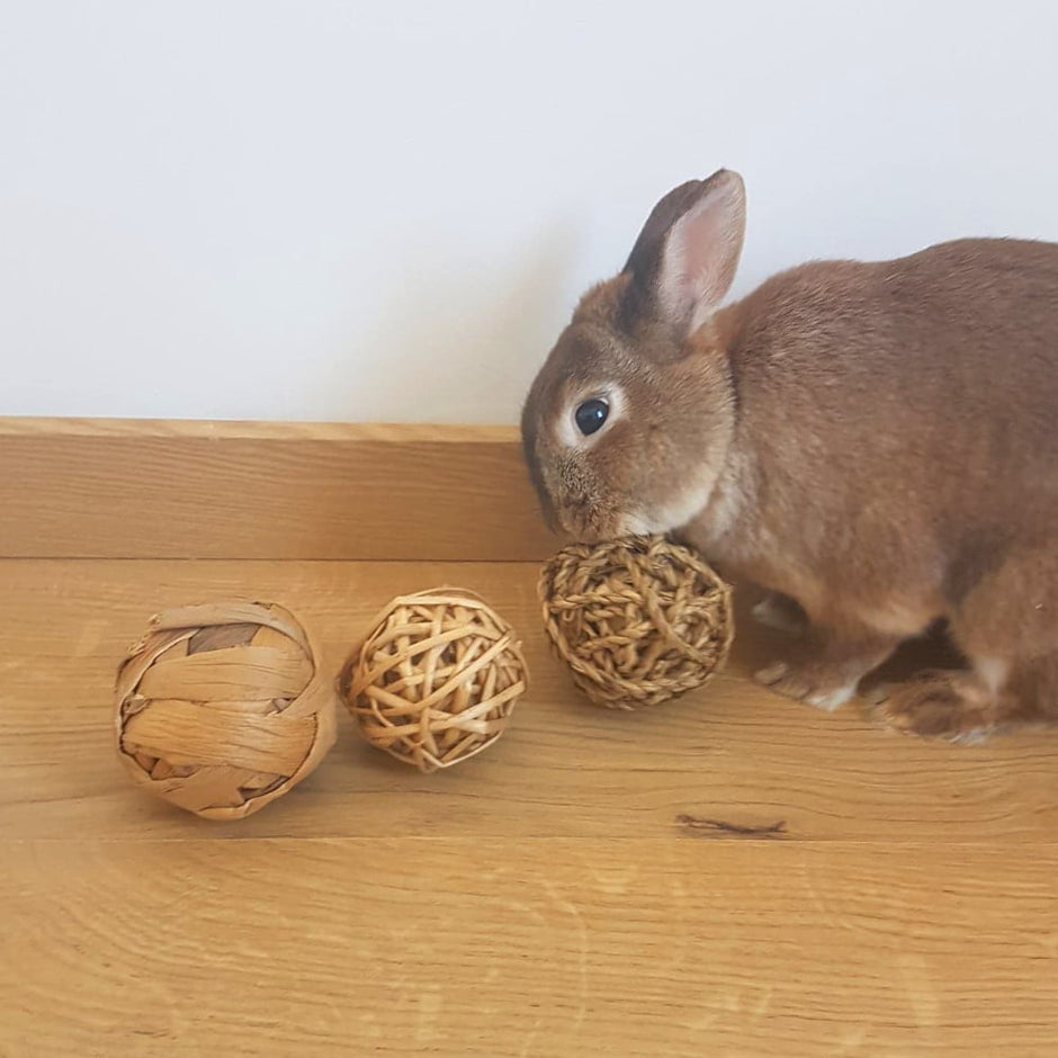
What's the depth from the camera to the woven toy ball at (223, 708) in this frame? It's about 722 mm away.
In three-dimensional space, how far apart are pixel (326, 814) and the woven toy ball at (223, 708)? Roughly 81 mm in a straight line.
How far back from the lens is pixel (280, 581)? Maybe 957 mm.
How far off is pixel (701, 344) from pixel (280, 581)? Around 287 mm, point to point.
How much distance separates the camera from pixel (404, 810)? 773 mm.
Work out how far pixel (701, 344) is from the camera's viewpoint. Roughly 827 mm from the viewpoint.
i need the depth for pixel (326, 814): Around 769 mm.
